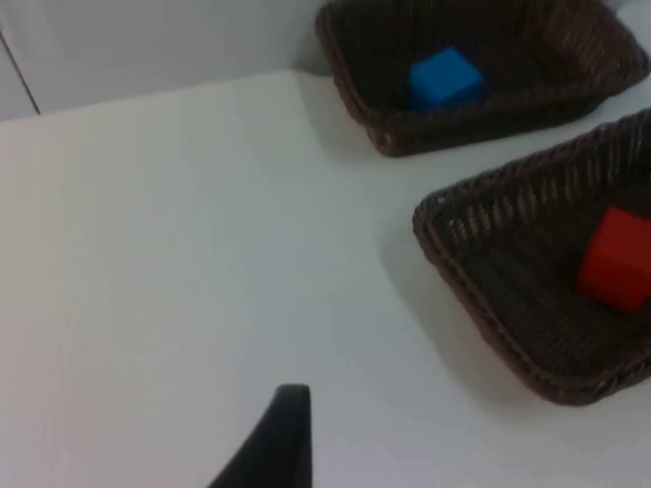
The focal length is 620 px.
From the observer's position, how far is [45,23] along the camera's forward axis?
1.896ft

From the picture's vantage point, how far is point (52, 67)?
61.5cm

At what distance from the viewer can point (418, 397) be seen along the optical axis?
18.31 inches

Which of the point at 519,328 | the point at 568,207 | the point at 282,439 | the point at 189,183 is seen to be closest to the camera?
the point at 282,439

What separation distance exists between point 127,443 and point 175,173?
266 millimetres

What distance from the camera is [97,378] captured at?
477 mm

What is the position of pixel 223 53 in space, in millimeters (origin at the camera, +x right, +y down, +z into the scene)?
(-111, -212, 658)

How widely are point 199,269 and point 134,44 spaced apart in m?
0.250

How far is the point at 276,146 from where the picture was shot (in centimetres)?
62.6

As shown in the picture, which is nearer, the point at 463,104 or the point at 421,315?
the point at 421,315

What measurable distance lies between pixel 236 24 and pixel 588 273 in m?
0.414

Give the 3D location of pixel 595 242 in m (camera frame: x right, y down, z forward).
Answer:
(0.199, -0.010, 0.470)

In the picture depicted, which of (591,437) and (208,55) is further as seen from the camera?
(208,55)

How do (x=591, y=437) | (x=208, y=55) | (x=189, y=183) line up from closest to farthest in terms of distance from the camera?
(x=591, y=437)
(x=189, y=183)
(x=208, y=55)

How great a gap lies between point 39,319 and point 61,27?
27.6cm

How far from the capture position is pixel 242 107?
662 millimetres

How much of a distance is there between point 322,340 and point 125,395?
0.504 ft

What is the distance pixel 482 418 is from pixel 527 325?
0.266 feet

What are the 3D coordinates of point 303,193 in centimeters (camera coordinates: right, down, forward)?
(-2.4, -5.8, 58.8)

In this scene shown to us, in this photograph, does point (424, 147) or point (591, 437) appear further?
point (424, 147)

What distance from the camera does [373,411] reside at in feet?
1.503

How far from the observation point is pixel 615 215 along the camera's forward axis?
48.1cm

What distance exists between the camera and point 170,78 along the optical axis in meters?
0.664
